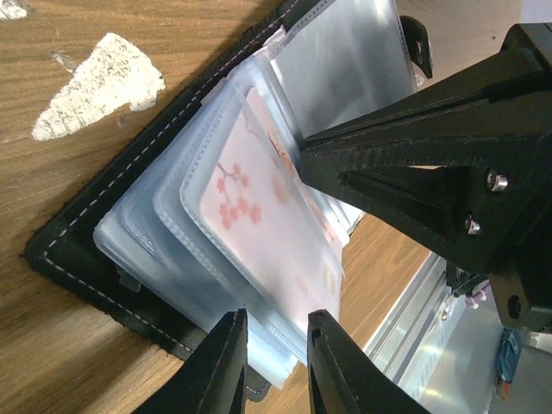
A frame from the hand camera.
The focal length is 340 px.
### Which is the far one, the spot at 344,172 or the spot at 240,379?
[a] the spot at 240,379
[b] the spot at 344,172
b

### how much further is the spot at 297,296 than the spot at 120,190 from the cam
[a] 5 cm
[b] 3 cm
b

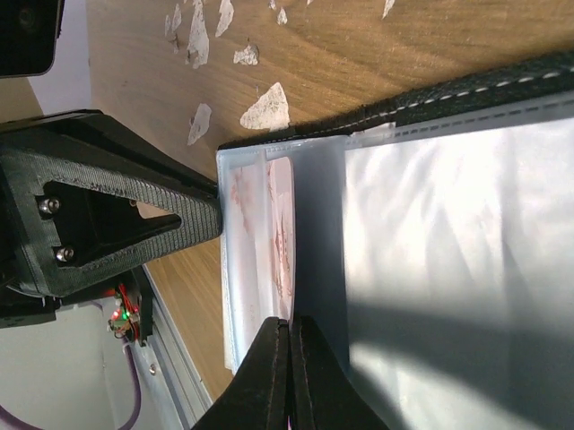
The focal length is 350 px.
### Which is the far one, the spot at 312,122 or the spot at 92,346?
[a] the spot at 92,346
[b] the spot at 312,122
a

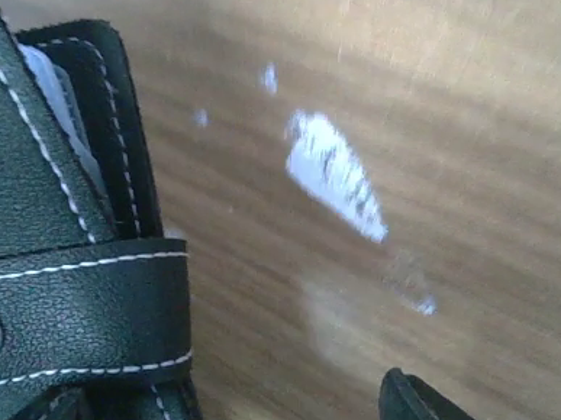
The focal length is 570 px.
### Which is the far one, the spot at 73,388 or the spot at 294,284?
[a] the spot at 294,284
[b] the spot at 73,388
a

